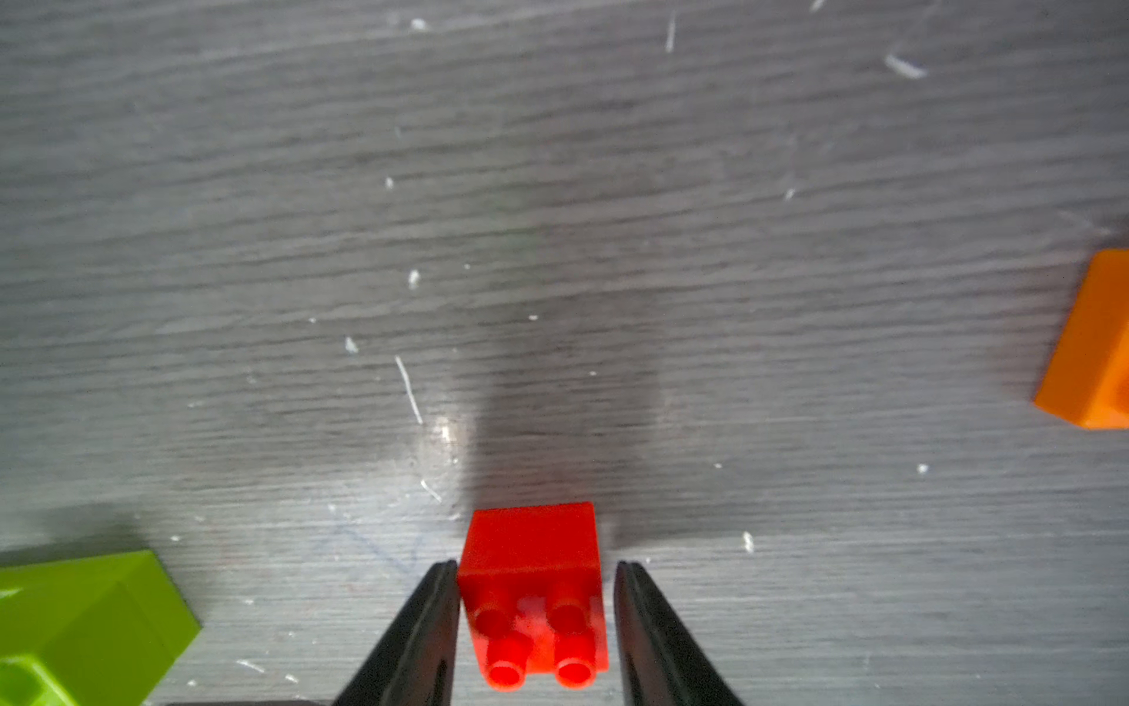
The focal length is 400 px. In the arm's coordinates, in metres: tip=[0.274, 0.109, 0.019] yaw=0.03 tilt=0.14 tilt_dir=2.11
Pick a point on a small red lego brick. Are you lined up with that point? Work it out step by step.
Small red lego brick: pixel (528, 537)
Going straight down, the gripper lands at: (552, 580)
Gap right in the picture ≈ -0.006 m
Gap up in the picture ≈ 0.014 m
Picture right, in the arm's axes = (cos(yaw), sin(yaw)) = (cos(0.03), sin(0.03)) = (1.000, 0.030)
Picture up, in the arm's axes = (-sin(yaw), cos(yaw)) = (-0.030, 1.000)
Move = gap right * picture right + gap up * picture up = -0.006 * (1.000, 0.030) + 0.014 * (-0.030, 1.000) = (-0.006, 0.014) m
Target = tip + move = (0.274, 0.109) + (-0.006, 0.014) = (0.268, 0.123) m
Distance to move = sqrt((-0.006)^2 + 0.014^2) = 0.015 m
Lined up (within 0.02 m)? 0.015 < 0.02, so yes
